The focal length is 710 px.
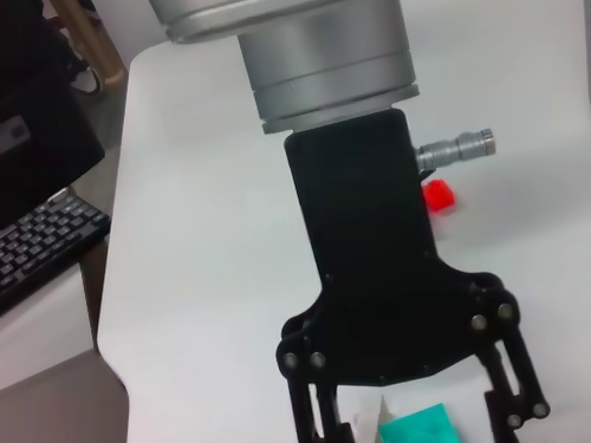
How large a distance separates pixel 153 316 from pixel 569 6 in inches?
15.31

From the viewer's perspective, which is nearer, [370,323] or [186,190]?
[370,323]

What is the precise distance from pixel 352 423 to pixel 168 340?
132mm

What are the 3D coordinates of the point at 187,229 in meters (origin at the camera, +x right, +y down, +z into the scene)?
(-0.073, 0.006, 0.491)

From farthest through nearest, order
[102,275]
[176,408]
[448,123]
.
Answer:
1. [102,275]
2. [448,123]
3. [176,408]

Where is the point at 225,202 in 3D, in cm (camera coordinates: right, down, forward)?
(-4.9, -1.3, 50.0)

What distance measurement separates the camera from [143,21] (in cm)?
76.5

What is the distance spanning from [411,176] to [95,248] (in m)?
0.702

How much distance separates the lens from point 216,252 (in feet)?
1.524

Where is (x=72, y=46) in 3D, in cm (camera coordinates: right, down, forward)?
(-78.4, -61.7, 259.5)

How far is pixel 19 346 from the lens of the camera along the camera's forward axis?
783mm

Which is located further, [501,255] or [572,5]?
[572,5]

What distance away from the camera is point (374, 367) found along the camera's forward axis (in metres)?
0.240

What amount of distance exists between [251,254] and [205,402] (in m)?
0.107

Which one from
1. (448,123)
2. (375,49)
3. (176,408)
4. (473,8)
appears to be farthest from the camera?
(473,8)

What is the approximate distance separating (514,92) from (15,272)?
0.605 meters

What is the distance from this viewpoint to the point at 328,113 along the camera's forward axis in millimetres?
220

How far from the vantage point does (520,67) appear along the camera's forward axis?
0.510 meters

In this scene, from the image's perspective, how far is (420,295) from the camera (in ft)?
0.763

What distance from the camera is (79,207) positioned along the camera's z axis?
904 mm

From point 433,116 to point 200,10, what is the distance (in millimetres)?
331

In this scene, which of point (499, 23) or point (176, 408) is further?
point (499, 23)

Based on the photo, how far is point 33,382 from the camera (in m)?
0.739
